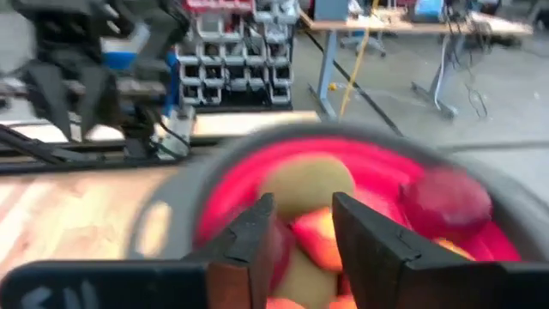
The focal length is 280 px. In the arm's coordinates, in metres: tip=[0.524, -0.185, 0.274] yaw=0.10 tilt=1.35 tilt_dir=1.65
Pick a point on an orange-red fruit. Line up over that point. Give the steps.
Orange-red fruit: at (313, 230)
Where the gripper would land: (290, 286)
Gap right in the image ≈ 0.011 m
Gap up in the image ≈ 0.020 m
Image right, in the arm's axes = (cos(yaw), sin(yaw)) = (cos(0.10), sin(0.10)) = (0.995, 0.100)
Image up, in the arm's axes = (-sin(yaw), cos(yaw)) = (-0.100, 0.995)
Move = gap right · image right + gap up · image up = 0.011 · (0.995, 0.100) + 0.020 · (-0.100, 0.995) = (0.009, 0.021) m
Target = tip + move = (0.524, -0.185) + (0.009, 0.021) = (0.533, -0.164) m
Distance to move = √(0.009² + 0.021²) = 0.023 m
Lined up before the move (within 0.02 m)? 0.023 ≥ 0.02, so no
